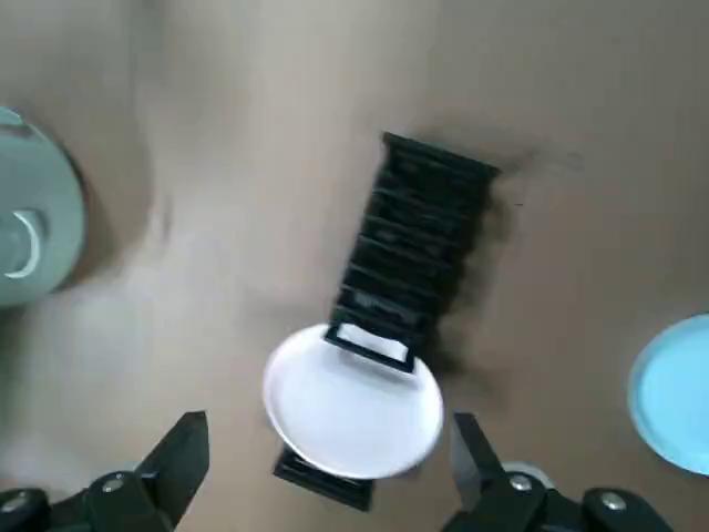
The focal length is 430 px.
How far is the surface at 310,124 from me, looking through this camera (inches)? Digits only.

19.8

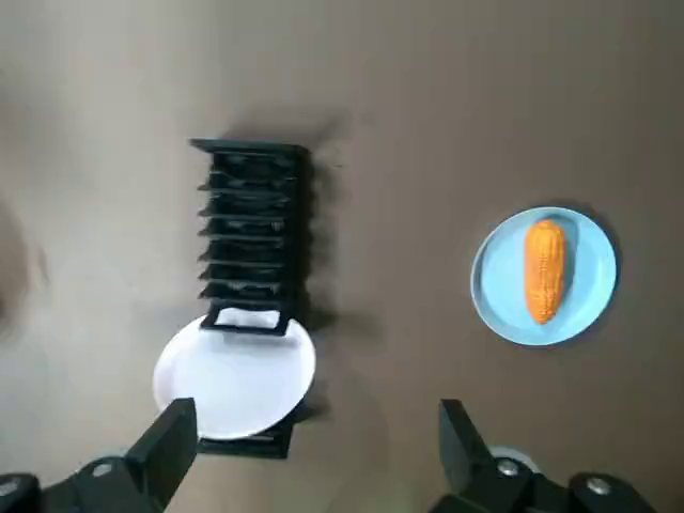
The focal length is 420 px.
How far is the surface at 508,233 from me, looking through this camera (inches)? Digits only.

21.1

